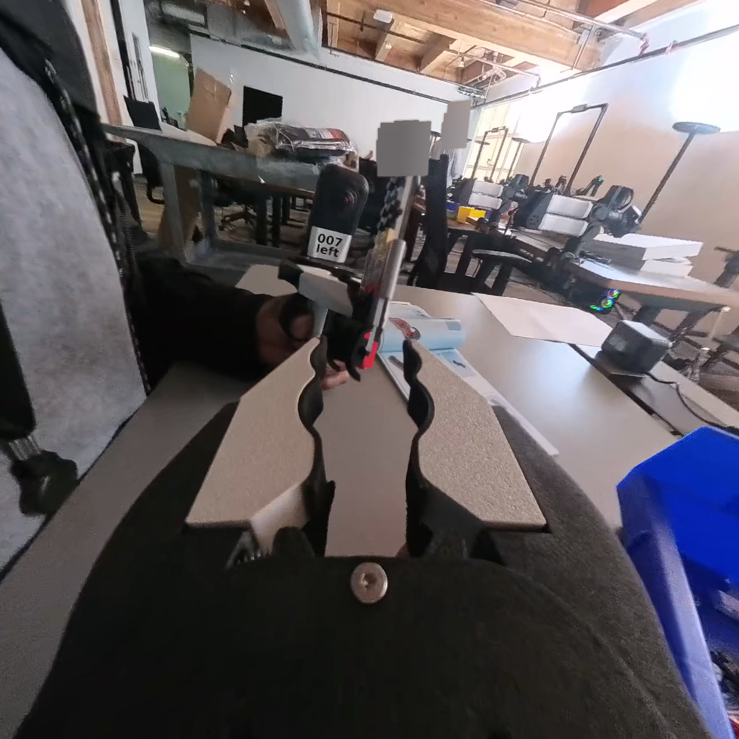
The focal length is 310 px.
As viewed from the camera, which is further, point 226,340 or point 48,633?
point 226,340

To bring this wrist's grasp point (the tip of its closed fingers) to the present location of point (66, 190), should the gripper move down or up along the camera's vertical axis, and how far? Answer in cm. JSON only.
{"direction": "up", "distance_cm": 8.8}

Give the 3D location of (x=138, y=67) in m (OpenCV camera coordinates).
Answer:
(-3.433, -4.479, 4.605)

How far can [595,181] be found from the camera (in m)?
3.389

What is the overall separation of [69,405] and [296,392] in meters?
0.191

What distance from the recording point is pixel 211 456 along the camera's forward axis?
7.6cm

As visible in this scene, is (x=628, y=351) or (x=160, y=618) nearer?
(x=160, y=618)

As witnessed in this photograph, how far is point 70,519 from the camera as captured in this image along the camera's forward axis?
0.191 meters

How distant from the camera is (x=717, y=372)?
2797mm

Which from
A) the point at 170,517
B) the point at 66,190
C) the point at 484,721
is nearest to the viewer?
the point at 484,721

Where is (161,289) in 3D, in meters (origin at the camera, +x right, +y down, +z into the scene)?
(-0.223, -0.086, 0.334)

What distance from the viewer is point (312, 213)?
287 millimetres

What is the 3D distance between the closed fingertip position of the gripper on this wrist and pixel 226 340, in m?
0.232

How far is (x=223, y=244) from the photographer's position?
232.8 centimetres

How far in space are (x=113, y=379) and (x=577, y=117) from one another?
18.040ft

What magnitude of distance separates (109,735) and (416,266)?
1914 millimetres

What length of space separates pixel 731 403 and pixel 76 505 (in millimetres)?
3648

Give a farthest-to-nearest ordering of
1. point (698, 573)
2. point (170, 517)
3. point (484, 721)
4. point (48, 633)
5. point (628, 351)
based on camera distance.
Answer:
1. point (628, 351)
2. point (698, 573)
3. point (48, 633)
4. point (170, 517)
5. point (484, 721)

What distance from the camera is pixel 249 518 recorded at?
0.206ft

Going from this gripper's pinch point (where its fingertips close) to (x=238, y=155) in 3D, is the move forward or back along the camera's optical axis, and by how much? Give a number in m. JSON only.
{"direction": "forward", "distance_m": 1.382}

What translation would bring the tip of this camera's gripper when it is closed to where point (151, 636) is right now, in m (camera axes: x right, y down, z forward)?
(-0.030, 0.053, -0.109)

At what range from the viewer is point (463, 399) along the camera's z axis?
9.7cm

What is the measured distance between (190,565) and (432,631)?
0.042m

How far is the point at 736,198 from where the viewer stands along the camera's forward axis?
2994 mm

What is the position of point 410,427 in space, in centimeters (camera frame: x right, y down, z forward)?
(4.1, 5.8, 31.0)

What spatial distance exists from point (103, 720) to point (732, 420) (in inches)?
26.32

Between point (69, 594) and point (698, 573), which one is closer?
point (69, 594)
